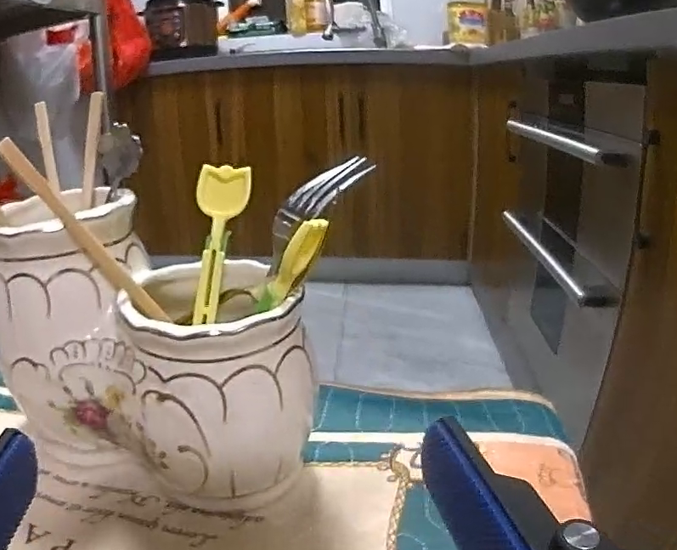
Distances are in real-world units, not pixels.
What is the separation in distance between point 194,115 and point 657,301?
147.5cm

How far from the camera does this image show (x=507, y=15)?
1.736 m

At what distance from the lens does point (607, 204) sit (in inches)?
28.13

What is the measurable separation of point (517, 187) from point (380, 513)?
3.622ft

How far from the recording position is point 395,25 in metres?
1.955

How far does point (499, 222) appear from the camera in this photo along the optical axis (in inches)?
54.00

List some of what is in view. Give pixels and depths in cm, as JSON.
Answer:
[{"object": "metal fork", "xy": [321, 196], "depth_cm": 23.4}, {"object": "yellow tulip-topped pick", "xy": [223, 196], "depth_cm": 23.2}, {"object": "oven", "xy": [563, 239], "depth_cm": 90.5}, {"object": "shorter pot", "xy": [223, 400], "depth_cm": 19.2}]

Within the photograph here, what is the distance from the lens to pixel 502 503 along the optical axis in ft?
0.263

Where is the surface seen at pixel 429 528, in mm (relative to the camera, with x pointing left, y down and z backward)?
(-45, 112, -214)

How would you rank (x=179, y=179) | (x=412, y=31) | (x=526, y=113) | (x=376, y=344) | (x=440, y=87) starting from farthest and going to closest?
1. (x=412, y=31)
2. (x=179, y=179)
3. (x=440, y=87)
4. (x=376, y=344)
5. (x=526, y=113)

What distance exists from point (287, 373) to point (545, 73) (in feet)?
3.143

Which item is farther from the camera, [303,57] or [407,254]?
[407,254]

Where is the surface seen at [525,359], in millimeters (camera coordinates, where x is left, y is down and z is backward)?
(-426, 182, -1118)

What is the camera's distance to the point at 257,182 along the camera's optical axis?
5.580 feet

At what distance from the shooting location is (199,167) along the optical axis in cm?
168.8

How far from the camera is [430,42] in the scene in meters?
1.946

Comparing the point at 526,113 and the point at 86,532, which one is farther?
the point at 526,113

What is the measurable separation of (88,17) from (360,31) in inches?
52.48
